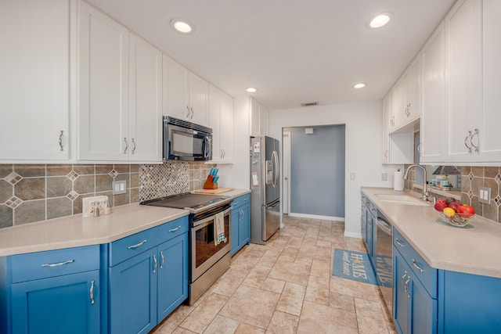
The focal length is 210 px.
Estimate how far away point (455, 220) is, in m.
1.390
